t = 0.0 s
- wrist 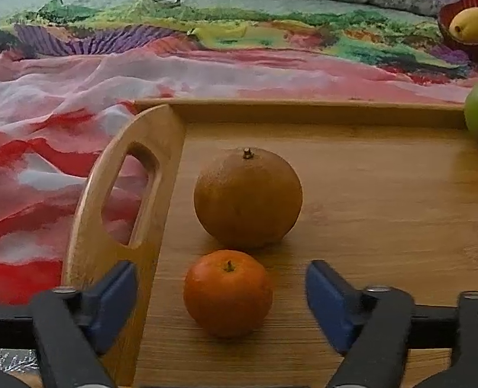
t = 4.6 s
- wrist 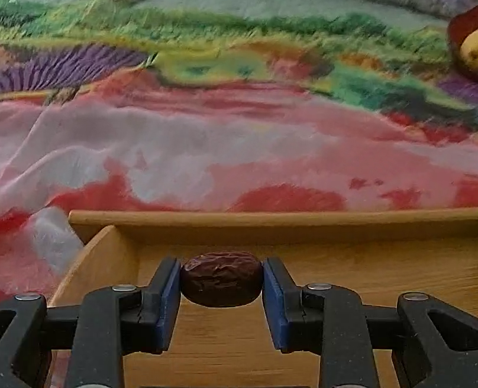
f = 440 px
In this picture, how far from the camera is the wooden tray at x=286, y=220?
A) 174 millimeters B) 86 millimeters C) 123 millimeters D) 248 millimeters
D
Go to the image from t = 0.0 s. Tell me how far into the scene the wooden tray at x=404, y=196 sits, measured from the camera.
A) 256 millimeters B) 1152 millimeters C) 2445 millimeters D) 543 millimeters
A
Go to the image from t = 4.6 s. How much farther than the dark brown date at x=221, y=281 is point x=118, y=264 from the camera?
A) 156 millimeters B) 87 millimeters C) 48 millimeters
B
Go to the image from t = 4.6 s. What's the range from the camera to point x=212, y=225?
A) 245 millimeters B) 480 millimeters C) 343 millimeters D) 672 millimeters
A
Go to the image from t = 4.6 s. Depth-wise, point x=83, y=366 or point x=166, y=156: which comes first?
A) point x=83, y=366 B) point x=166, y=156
A
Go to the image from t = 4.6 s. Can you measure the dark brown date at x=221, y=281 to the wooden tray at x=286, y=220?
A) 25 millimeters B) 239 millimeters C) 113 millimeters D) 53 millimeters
C
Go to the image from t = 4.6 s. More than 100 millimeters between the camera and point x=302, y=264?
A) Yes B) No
A
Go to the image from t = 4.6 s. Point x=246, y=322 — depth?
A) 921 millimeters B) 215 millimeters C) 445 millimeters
B
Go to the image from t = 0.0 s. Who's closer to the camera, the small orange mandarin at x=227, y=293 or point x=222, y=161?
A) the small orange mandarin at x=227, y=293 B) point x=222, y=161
A
